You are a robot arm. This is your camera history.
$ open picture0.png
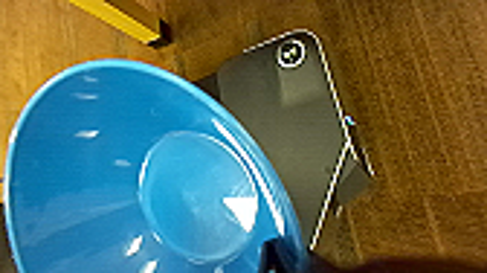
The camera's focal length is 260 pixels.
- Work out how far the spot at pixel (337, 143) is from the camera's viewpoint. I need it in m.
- ~0.448 m.
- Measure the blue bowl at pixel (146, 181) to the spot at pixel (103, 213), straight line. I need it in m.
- ~0.036 m.
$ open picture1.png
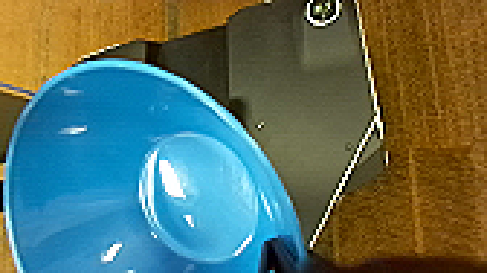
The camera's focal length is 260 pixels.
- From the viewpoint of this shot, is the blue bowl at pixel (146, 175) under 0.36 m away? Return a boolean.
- True
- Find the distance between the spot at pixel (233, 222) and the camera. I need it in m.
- ~0.171 m.
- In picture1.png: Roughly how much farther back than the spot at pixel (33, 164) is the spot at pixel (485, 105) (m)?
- ~0.435 m.
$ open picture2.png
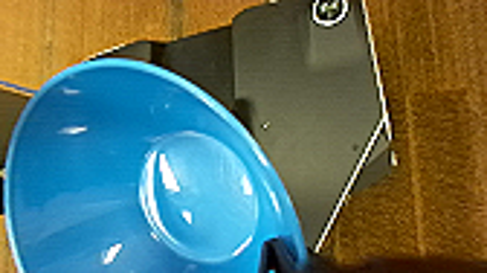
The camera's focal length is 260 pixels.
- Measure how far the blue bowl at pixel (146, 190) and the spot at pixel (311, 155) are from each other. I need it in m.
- ~0.270 m.
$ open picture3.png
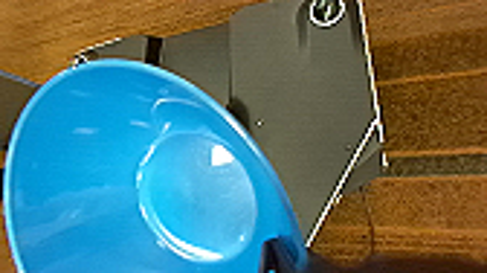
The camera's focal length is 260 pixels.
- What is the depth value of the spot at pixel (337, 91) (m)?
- ~0.404 m.
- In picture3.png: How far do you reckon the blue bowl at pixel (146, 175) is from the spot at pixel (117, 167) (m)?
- ~0.020 m.
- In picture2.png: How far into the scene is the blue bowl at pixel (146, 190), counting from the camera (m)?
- ~0.194 m.
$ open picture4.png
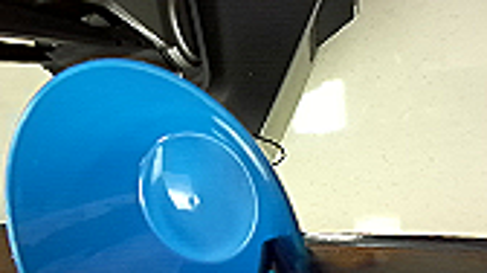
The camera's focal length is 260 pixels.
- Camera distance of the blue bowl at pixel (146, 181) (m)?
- ~0.195 m.
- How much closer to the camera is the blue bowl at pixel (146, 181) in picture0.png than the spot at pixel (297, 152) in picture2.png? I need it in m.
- 0.213 m.
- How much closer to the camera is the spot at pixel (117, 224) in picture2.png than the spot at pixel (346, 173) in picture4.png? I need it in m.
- 0.541 m.
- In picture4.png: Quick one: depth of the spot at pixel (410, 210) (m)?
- ~0.701 m.
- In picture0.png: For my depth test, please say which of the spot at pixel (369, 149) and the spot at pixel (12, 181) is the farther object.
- The spot at pixel (369, 149).
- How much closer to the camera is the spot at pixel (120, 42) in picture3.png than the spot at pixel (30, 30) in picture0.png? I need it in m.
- 0.808 m.
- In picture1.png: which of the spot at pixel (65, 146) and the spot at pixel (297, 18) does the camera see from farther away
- The spot at pixel (297, 18).
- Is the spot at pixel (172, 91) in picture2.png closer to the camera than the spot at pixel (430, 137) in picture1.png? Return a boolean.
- True
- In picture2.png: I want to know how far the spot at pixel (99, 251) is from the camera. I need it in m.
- ~0.177 m.
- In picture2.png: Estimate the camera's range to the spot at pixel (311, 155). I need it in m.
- ~0.399 m.
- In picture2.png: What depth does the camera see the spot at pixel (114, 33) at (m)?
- ~0.944 m.
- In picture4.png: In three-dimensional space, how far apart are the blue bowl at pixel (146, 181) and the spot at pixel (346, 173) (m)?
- ~0.645 m.
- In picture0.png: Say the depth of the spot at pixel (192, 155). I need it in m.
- ~0.180 m.
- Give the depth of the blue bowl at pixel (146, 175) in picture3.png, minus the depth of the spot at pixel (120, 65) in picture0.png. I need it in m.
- 0.062 m.
